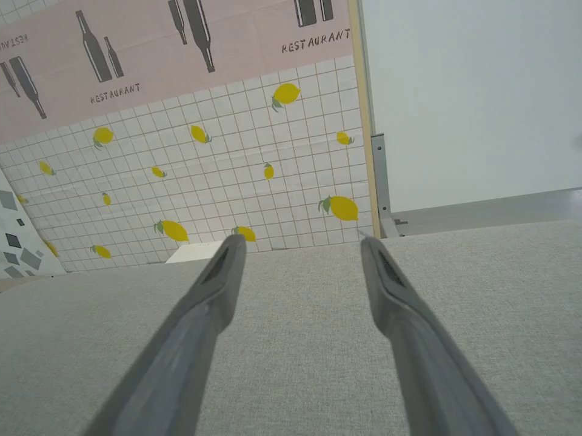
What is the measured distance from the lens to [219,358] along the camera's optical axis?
0.269m

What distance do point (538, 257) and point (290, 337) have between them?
0.275 meters

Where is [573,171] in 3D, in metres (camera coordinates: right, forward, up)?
(0.931, 0.949, 0.153)

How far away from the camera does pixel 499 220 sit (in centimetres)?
105.0

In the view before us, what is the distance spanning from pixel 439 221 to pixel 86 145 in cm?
123.2

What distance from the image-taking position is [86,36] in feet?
2.639

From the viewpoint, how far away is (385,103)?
94.7 centimetres

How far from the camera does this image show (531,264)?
0.302m

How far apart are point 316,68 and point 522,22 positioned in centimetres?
61.1

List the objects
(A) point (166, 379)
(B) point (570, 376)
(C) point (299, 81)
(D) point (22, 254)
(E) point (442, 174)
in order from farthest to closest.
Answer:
(D) point (22, 254)
(E) point (442, 174)
(C) point (299, 81)
(B) point (570, 376)
(A) point (166, 379)

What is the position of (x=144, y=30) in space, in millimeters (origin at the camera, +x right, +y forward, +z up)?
(-389, 781, 500)

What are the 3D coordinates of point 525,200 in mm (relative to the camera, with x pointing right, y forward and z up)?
(812, 1012, 62)

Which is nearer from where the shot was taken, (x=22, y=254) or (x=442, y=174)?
(x=442, y=174)

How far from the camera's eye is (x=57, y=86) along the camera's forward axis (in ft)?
2.879

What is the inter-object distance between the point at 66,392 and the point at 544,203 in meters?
1.328

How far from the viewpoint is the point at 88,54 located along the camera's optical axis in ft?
2.706

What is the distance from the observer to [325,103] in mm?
796

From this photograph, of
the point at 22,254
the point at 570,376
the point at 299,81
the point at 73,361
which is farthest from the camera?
the point at 22,254

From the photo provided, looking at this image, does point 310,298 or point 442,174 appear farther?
point 442,174

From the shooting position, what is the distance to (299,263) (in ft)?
1.313

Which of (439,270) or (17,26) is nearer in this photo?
(439,270)

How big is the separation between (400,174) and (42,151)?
121.9 centimetres

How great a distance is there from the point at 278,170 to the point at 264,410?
73.6 cm
